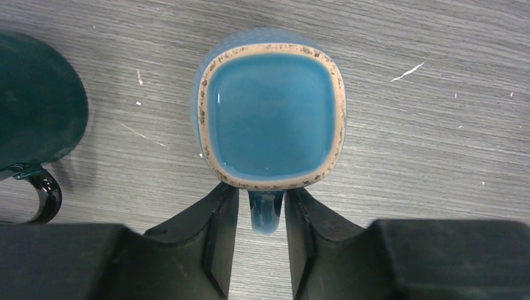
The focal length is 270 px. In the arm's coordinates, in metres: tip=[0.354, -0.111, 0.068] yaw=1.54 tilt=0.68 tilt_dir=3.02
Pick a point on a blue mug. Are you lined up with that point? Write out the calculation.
Blue mug: pixel (267, 101)
Where the gripper would land if it went straight down: (260, 184)
Error right in the image ≈ 0.000 m
Error up in the image ≈ 0.045 m
Image right, in the arm's axes = (cos(yaw), sin(yaw)) = (cos(1.54), sin(1.54)) = (0.031, 1.000)
Image up, in the arm's axes = (-sin(yaw), cos(yaw)) = (-1.000, 0.031)
Move = error right × image right + error up × image up = 0.000 × (0.031, 1.000) + 0.045 × (-1.000, 0.031) = (-0.045, 0.001) m
Goal = tip + move = (0.354, -0.111) + (-0.045, 0.001) = (0.309, -0.110) m
Length of the move = √((-0.045)² + 0.001²) = 0.045 m
Lined up (within 0.02 m)? 0.045 ≥ 0.02, so no
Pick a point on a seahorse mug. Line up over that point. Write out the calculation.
Seahorse mug: pixel (43, 96)
Where the gripper would land if it went straight down: (260, 184)
Error right in the image ≈ -0.121 m
Error up in the image ≈ 0.047 m
Image right, in the arm's axes = (cos(yaw), sin(yaw)) = (cos(1.54), sin(1.54)) = (0.031, 1.000)
Image up, in the arm's axes = (-sin(yaw), cos(yaw)) = (-1.000, 0.031)
Move = error right × image right + error up × image up = -0.121 × (0.031, 1.000) + 0.047 × (-1.000, 0.031) = (-0.051, -0.120) m
Goal = tip + move = (0.354, -0.111) + (-0.051, -0.120) = (0.303, -0.231) m
Length of the move = √((-0.051)² + (-0.120)²) = 0.130 m
Lined up before the move (within 0.02 m)? 0.130 ≥ 0.02, so no
